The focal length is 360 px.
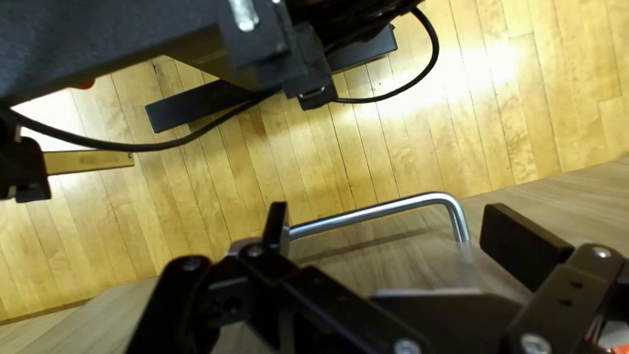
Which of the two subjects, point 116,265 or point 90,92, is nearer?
point 90,92

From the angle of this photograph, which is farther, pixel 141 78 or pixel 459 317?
pixel 141 78

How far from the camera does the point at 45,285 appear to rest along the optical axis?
3.319 ft

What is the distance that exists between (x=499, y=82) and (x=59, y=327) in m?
1.17

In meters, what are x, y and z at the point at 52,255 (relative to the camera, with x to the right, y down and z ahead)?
(-0.740, 0.231, 1.000)

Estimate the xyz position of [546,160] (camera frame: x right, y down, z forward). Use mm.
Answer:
(575, -32, 903)

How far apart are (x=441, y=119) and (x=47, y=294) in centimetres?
118.2

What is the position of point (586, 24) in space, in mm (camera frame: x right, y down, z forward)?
(641, -354, 857)

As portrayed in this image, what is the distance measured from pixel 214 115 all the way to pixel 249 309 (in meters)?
0.87

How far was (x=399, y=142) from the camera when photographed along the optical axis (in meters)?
0.92

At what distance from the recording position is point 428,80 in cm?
89.2

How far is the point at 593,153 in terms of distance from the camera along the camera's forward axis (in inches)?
35.30

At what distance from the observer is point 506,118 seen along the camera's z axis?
0.90m

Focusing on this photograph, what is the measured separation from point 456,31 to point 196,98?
2.129ft

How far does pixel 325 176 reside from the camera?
936mm

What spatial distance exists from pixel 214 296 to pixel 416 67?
882 millimetres

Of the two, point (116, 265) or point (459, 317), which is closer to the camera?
point (459, 317)

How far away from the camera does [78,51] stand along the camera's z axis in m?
0.14

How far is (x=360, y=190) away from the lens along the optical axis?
3.070ft

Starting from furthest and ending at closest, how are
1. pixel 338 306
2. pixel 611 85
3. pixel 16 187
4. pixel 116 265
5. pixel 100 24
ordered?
pixel 116 265 > pixel 611 85 > pixel 16 187 > pixel 100 24 > pixel 338 306

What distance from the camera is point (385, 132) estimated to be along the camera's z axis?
35.99 inches

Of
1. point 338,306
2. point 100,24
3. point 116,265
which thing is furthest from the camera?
point 116,265

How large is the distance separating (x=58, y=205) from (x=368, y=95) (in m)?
0.89
